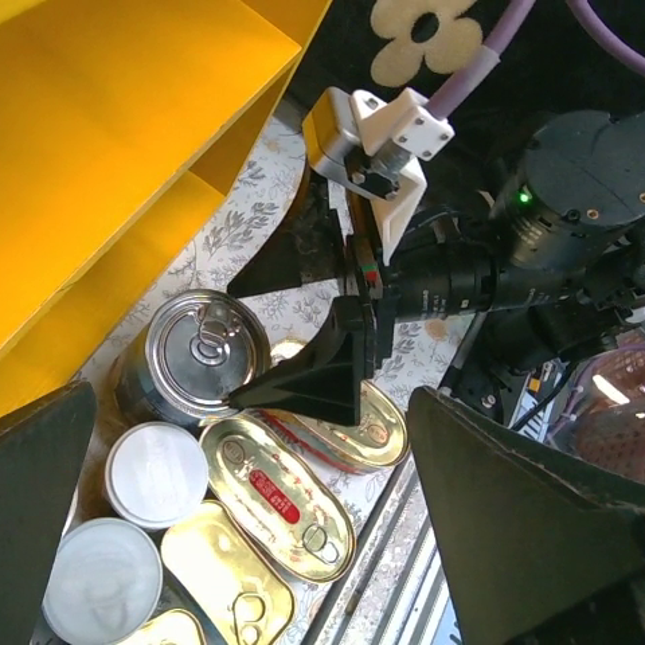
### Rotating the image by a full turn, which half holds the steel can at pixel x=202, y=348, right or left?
left

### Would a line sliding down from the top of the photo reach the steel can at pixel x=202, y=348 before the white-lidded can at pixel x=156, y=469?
yes

